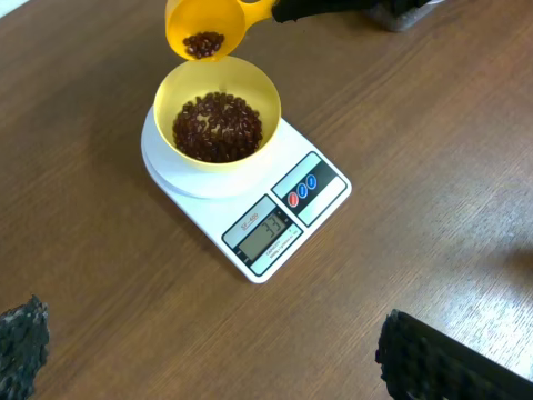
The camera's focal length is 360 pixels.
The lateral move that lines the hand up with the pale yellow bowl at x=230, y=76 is 1 cm right.
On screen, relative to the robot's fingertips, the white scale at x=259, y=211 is higher.
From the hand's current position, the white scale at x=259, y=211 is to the right.
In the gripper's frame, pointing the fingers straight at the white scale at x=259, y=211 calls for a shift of 4 cm right and 10 cm down.
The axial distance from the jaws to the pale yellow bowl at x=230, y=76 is 32 cm.
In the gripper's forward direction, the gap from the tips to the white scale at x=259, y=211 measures 26 cm.
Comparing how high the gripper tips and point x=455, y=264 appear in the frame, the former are lower.
